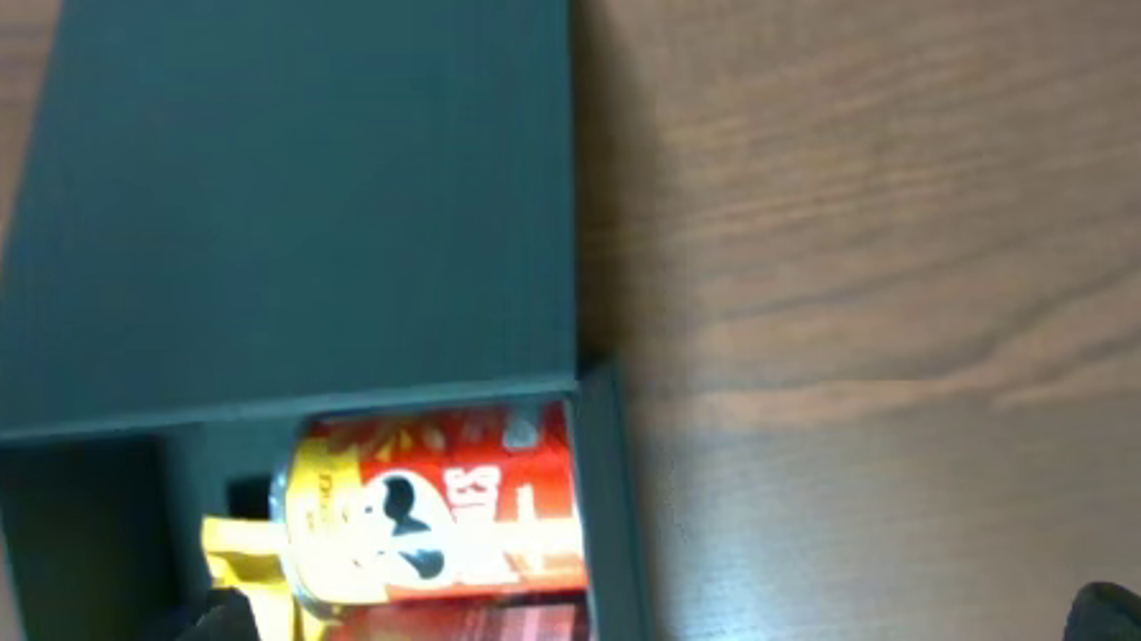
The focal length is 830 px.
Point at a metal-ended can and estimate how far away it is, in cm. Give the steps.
Location: (419, 499)
Edges: (277, 516), (574, 494)
Span in the image = sqrt((574 - 277)^2 + (516 - 494)^2) = 298 px
Physical span: about 9.7 cm
Depth = focal length * physical span / span in the image = 830 * 9.7 / 298 = 27.0 cm
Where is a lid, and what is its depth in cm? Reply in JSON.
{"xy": [289, 251], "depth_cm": 26.5}
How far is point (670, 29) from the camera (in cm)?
30.0
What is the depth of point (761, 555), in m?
0.322
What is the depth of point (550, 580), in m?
0.267
